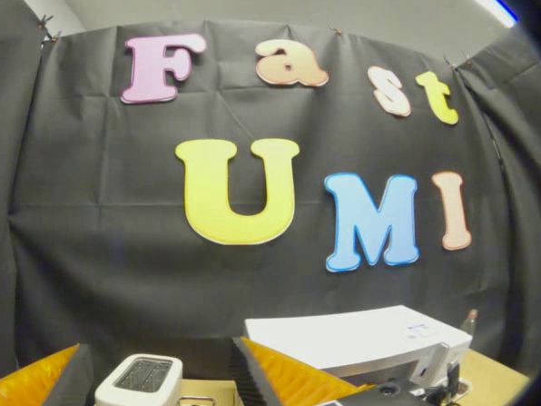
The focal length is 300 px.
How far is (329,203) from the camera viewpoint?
86.9 centimetres

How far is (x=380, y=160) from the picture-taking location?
93.7cm

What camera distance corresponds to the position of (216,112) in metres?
0.845

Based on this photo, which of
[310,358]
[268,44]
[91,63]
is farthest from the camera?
[268,44]

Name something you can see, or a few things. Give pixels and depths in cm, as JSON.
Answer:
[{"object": "microwave", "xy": [361, 341], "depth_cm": 47.7}, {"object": "white toaster", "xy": [139, 401], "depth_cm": 33.7}]

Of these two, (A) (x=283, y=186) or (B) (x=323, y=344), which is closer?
(B) (x=323, y=344)

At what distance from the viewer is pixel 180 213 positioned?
0.739m

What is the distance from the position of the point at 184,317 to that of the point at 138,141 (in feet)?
1.906

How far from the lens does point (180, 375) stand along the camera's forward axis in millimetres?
470

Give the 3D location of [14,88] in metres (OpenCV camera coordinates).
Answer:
(-0.740, -0.442, 0.573)

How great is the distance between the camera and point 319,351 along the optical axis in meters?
0.440

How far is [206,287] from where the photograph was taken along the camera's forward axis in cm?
71.8

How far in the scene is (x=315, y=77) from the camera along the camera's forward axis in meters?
0.941

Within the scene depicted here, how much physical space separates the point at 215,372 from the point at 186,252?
407 millimetres

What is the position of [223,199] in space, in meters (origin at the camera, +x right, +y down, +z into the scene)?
(-0.126, -0.011, 0.778)

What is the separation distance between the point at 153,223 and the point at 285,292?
0.423m

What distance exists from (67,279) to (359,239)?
864 mm
